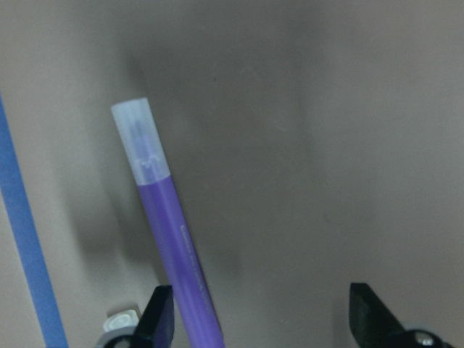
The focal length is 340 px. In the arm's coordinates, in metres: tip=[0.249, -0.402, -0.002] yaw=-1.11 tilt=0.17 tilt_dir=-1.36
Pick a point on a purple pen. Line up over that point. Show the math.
Purple pen: at (133, 114)
Spot straight below the gripper: (254, 284)
Offset right in the image ~ -0.053 m
Offset up in the image ~ 0.086 m
Image right, in the arm's axes = (cos(yaw), sin(yaw)) = (cos(-1.11), sin(-1.11)) = (0.445, -0.896)
Image up, in the arm's axes = (-sin(yaw), cos(yaw)) = (0.896, 0.445)
Move = offset right * image right + offset up * image up = -0.053 * (0.445, -0.896) + 0.086 * (0.896, 0.445) = (0.053, 0.086) m
Target = tip + move = (0.249, -0.402) + (0.053, 0.086) = (0.302, -0.316) m
Length of the move = sqrt(0.053**2 + 0.086**2) = 0.101 m
Lined up already (within 0.02 m)? 0.101 >= 0.02, so no
